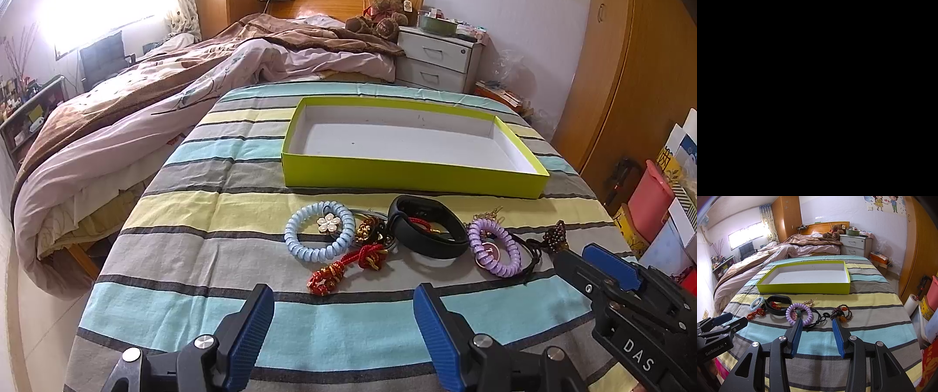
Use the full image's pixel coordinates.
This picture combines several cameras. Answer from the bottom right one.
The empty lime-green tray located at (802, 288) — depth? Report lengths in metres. It's about 0.230 m away.
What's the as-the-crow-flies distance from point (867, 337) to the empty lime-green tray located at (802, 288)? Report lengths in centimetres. 18.2 cm
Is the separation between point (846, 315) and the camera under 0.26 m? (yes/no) yes
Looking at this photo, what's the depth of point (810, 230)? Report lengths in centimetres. Depth: 187.8 cm.
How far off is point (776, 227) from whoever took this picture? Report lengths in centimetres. Around 203.2 cm.
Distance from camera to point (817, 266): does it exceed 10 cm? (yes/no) yes
